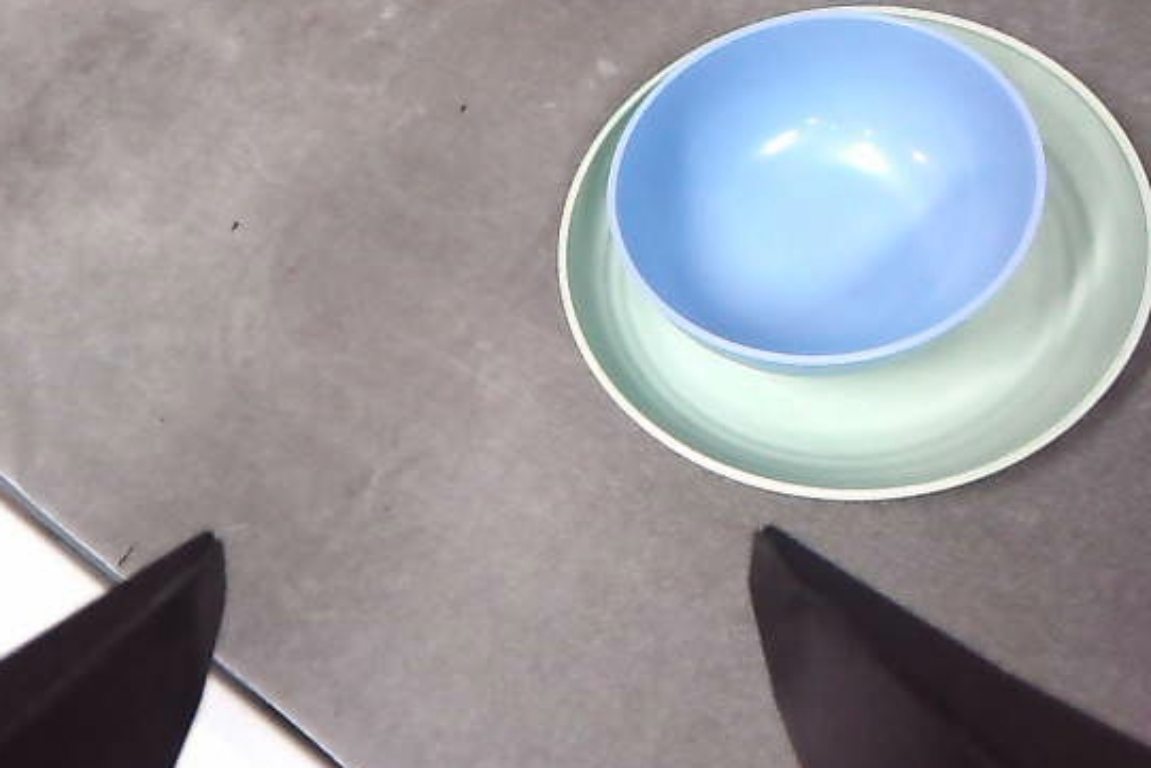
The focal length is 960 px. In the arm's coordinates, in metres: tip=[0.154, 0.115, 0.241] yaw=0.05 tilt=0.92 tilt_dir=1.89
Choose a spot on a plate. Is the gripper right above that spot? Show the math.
Plate: pixel (926, 420)
Where the gripper would land: (709, 748)
Gap right in the picture ≈ 0.084 m
Gap up in the picture ≈ 0.099 m
Picture right, in the arm's axes = (cos(yaw), sin(yaw)) = (cos(0.05), sin(0.05)) = (0.999, 0.050)
Picture up, in the arm's axes = (-sin(yaw), cos(yaw)) = (-0.050, 0.999)
Move = gap right * picture right + gap up * picture up = 0.084 * (0.999, 0.050) + 0.099 * (-0.050, 0.999) = (0.079, 0.103) m
Goal = tip + move = (0.154, 0.115) + (0.079, 0.103) = (0.233, 0.218) m
Distance to move = sqrt(0.079^2 + 0.103^2) = 0.130 m
Lined up (within 0.02 m)? 0.130 >= 0.02, so no
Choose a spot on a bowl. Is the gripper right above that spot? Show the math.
Bowl: pixel (826, 184)
Where the gripper would land: (709, 748)
Gap right in the picture ≈ 0.068 m
Gap up in the picture ≈ 0.200 m
Picture right, in the arm's axes = (cos(yaw), sin(yaw)) = (cos(0.05), sin(0.05)) = (0.999, 0.050)
Picture up, in the arm's axes = (-sin(yaw), cos(yaw)) = (-0.050, 0.999)
Move = gap right * picture right + gap up * picture up = 0.068 * (0.999, 0.050) + 0.200 * (-0.050, 0.999) = (0.058, 0.203) m
Goal = tip + move = (0.154, 0.115) + (0.058, 0.203) = (0.212, 0.318) m
Distance to move = sqrt(0.058^2 + 0.203^2) = 0.211 m
Lined up (within 0.02 m)? 0.211 >= 0.02, so no
